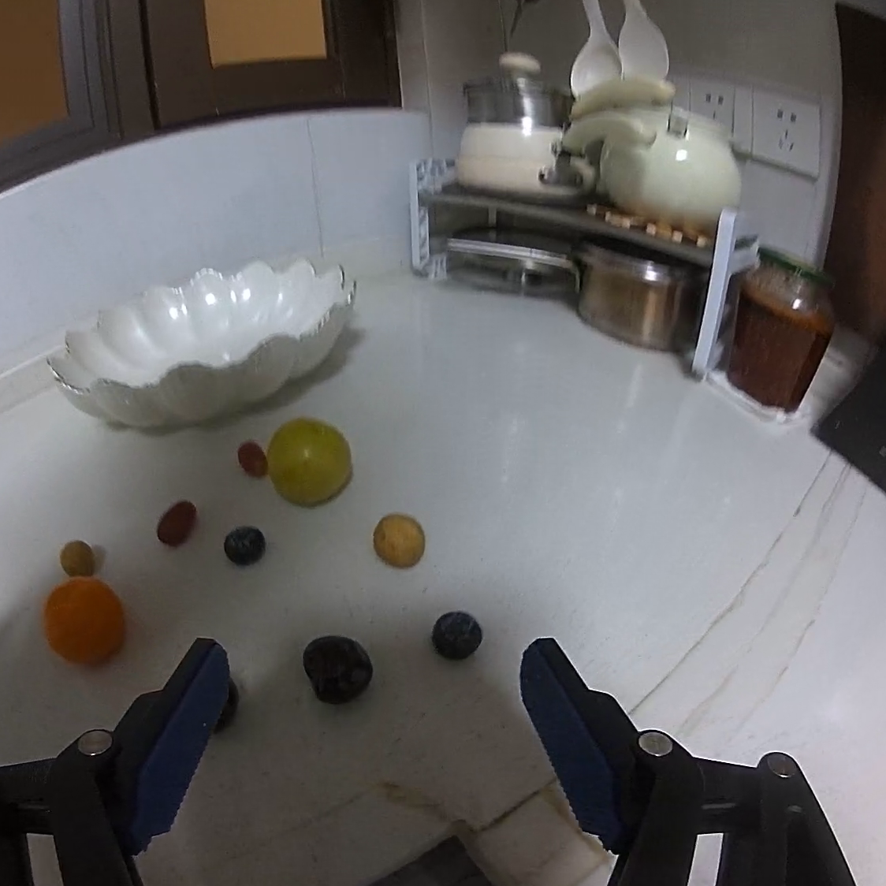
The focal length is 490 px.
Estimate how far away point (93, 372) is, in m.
0.398
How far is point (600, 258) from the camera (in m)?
0.398
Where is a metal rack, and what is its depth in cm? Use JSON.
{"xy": [435, 191], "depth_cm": 51.3}
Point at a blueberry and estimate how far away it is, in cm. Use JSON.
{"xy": [338, 667], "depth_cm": 18.6}
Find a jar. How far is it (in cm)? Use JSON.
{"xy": [772, 322], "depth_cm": 29.2}
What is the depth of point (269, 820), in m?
0.157
